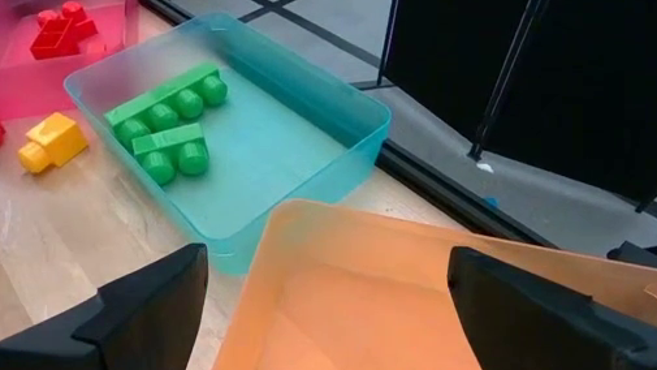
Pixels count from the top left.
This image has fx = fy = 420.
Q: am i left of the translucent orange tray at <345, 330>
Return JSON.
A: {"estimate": true}
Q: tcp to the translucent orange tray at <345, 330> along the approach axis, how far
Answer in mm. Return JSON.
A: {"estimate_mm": 147}
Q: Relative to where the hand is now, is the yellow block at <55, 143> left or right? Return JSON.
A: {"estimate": "left"}
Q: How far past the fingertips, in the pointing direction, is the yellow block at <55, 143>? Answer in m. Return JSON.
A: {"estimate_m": 0.288}
